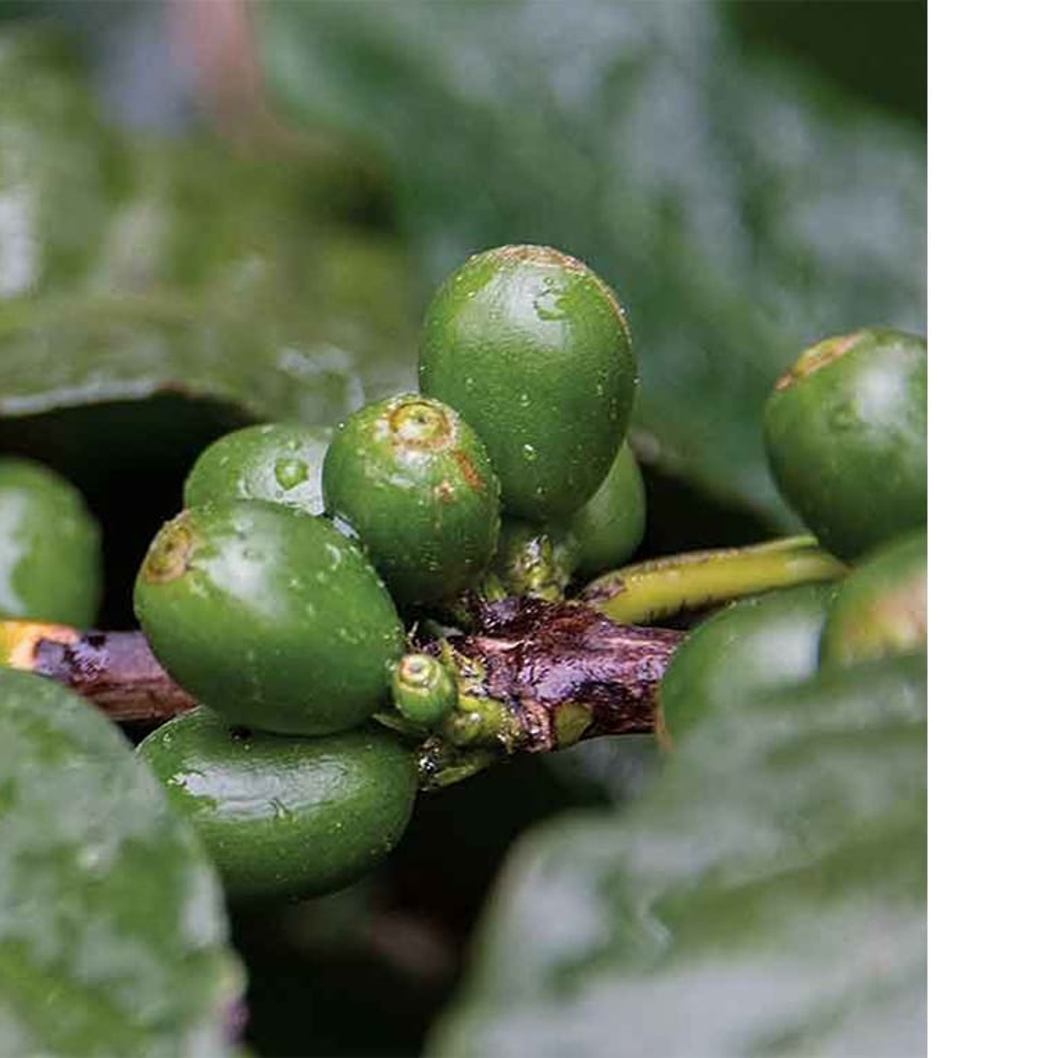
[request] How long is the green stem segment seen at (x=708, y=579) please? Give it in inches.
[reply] 0.6in.
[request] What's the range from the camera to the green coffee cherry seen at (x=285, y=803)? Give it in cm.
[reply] 14.9cm.
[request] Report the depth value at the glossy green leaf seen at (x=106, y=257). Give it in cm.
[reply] 25.2cm.
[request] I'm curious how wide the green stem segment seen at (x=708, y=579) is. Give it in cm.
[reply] 0.3cm.
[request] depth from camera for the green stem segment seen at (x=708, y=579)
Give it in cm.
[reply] 16.6cm.
